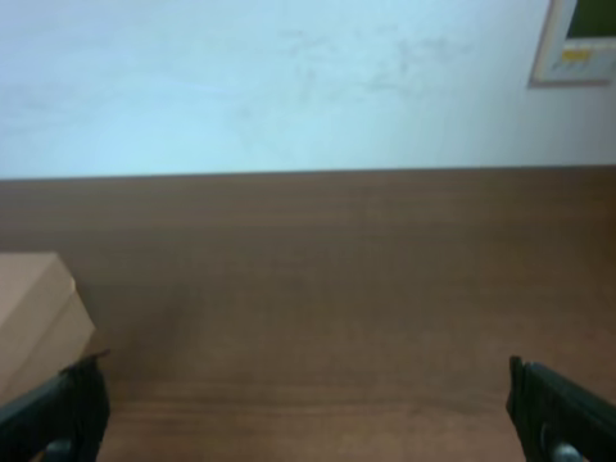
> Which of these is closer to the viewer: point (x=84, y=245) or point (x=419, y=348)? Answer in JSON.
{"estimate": "point (x=419, y=348)"}
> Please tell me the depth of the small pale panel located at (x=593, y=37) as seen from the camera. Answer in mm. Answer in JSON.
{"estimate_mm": 549}
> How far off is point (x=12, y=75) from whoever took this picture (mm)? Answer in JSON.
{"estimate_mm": 584}
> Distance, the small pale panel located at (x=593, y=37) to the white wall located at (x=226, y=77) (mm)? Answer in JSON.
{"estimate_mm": 502}
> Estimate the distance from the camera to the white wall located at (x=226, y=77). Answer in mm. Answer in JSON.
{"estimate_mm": 590}
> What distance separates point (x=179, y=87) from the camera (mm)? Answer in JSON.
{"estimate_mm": 598}
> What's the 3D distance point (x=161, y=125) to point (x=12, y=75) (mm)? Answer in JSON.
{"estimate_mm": 209}
